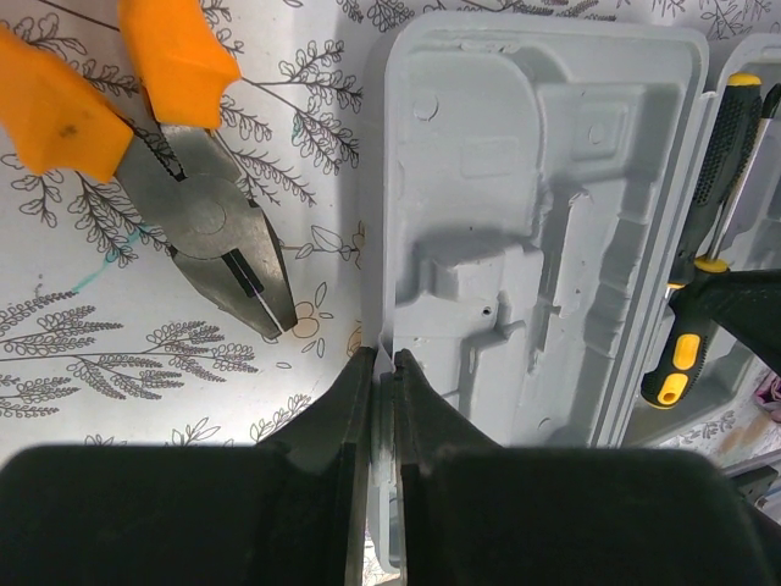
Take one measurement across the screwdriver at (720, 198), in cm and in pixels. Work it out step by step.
Physical size ≈ 15.8 cm
Opposite edges: (663, 407), (755, 75)
Size in pixels = sqrt((755 - 663)^2 + (407 - 75)^2) = 345 px
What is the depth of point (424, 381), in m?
0.112
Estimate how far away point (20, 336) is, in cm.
11.6
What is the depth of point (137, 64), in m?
0.092
